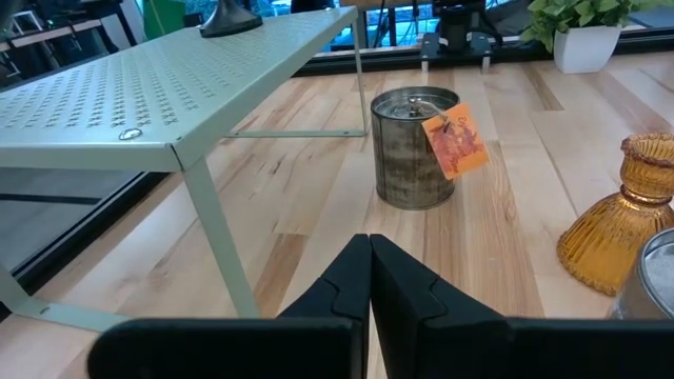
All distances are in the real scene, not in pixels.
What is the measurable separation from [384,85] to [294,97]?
0.167 metres

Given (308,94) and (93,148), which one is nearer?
(93,148)

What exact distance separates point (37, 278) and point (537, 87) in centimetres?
64.6

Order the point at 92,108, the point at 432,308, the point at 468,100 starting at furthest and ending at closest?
the point at 468,100 → the point at 92,108 → the point at 432,308

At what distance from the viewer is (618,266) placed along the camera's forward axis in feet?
0.690

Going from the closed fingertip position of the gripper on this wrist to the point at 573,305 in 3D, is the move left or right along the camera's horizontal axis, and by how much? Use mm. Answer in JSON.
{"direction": "right", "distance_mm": 140}

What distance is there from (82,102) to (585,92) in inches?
22.71

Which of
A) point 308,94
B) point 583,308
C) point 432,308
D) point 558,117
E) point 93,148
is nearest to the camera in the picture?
point 432,308

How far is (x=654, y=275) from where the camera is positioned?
129 millimetres

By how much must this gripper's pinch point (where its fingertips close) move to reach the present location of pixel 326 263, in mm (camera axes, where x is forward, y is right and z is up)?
(167, -20, -38)

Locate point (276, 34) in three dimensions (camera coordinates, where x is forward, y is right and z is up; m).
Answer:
(0.312, -0.058, 0.146)

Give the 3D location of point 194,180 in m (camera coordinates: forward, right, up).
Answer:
(0.145, -0.062, 0.005)

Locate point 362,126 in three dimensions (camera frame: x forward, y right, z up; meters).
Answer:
(0.485, 0.033, 0.094)

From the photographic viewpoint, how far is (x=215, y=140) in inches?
6.11

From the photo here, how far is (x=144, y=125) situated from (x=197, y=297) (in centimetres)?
15.9

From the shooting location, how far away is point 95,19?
3.404m

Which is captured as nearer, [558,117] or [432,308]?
[432,308]

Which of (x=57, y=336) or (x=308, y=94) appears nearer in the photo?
(x=57, y=336)

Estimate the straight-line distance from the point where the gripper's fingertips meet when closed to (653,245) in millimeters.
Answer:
124

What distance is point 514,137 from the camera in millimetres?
400

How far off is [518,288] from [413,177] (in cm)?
11.7

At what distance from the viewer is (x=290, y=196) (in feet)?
1.194

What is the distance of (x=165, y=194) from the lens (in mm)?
404

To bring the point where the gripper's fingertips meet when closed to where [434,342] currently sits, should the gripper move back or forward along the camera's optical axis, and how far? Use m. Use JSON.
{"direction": "back", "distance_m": 0.056}

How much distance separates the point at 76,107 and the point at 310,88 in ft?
1.629

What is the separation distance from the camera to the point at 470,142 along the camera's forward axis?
10.37 inches

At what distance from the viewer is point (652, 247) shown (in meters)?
0.140
